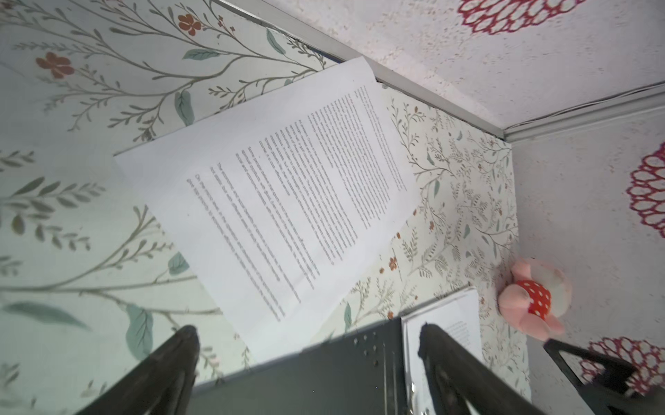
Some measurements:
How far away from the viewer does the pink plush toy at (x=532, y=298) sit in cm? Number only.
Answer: 44
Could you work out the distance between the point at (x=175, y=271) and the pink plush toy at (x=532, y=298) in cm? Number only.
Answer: 60
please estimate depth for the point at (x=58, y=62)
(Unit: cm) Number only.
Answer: 14
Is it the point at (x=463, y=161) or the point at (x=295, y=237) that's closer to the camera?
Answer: point at (x=295, y=237)
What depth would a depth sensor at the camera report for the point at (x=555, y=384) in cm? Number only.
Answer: 56
